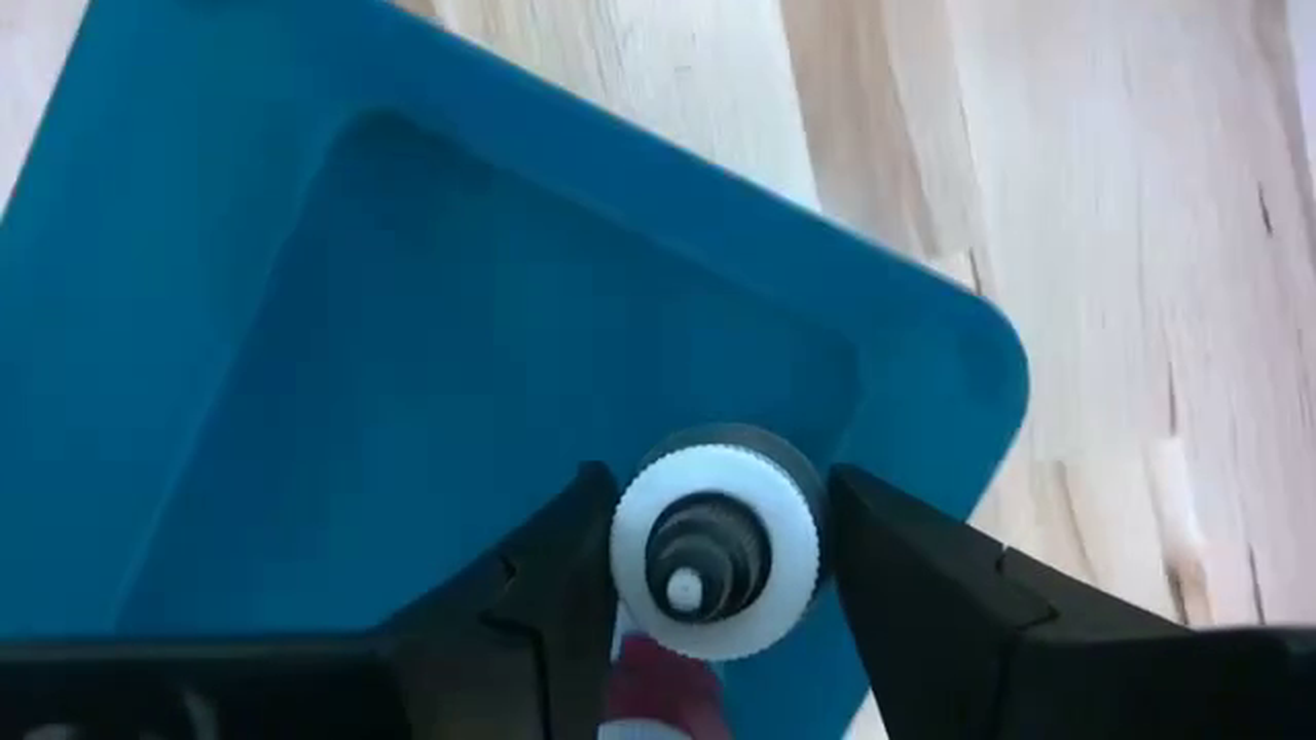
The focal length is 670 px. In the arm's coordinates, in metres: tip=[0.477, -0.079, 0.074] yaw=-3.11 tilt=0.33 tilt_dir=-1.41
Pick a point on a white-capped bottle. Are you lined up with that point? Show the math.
White-capped bottle: pixel (716, 543)
Where the gripper would land: (725, 488)
Error right in the picture: about -0.002 m
Error up in the picture: about -0.002 m
Picture right, in the arm's axes = (cos(yaw), sin(yaw)) = (cos(-3.11), sin(-3.11)) = (-1.000, -0.032)
Picture up, in the arm's axes = (-sin(yaw), cos(yaw)) = (0.032, -1.000)
Move = error right * picture right + error up * picture up = -0.002 * (-1.000, -0.032) + (-0.002) * (0.032, -1.000) = (0.002, 0.002) m
New position = tip + move = (0.477, -0.079) + (0.002, 0.002) = (0.479, -0.077) m
Length of the move = sqrt(0.002^2 + 0.002^2) = 0.003 m
Lined up (within 0.02 m)? 0.003 < 0.02, so yes
